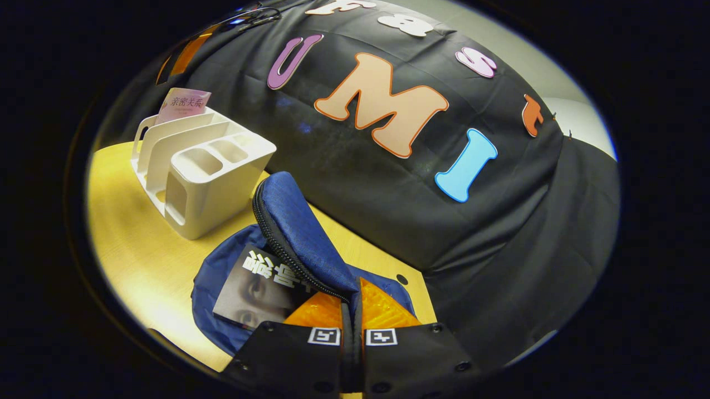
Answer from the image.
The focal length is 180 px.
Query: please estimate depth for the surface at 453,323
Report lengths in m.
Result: Estimated at 0.523 m.
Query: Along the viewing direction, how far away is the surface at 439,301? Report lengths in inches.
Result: 26.7 in.
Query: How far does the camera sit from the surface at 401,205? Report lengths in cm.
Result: 60.8 cm, roughly.
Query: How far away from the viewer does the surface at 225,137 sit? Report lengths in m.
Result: Around 0.271 m.
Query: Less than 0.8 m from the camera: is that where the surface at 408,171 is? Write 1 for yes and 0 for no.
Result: 1
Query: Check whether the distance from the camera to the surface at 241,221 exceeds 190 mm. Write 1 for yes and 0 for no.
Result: 1
